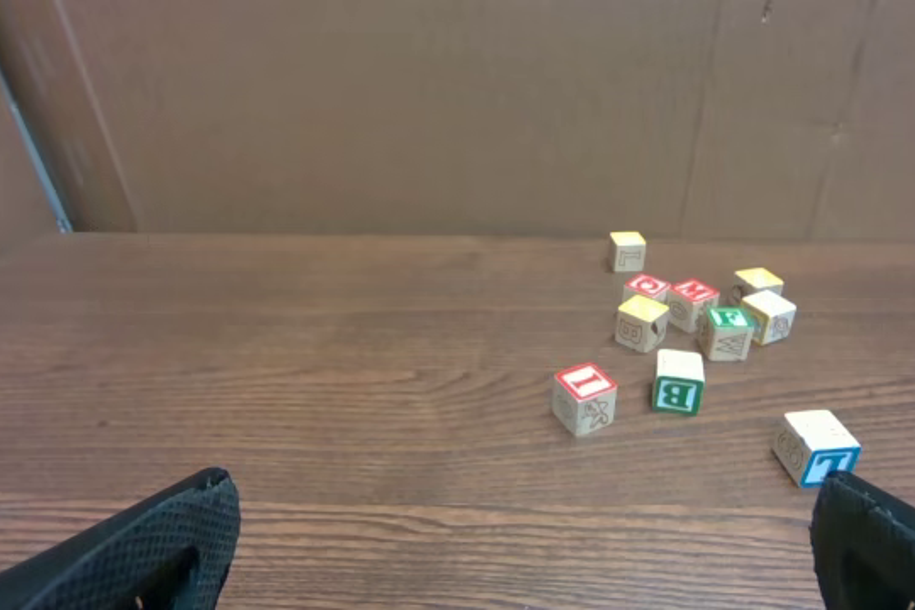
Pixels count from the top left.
Question: Would the hand remain short of the yellow-topped cube at 643,312 following a 500 millimeters forward move along its axis?
Answer: Nope

Question: The yellow-topped cube at 643,312 on the left side of the tool?
Answer: Nope

Question: How much lateral travel brings the tool tip in line with the green-print cube at 680,370? In mm, please. A rough figure will do.
Answer: Right by 105 millimeters

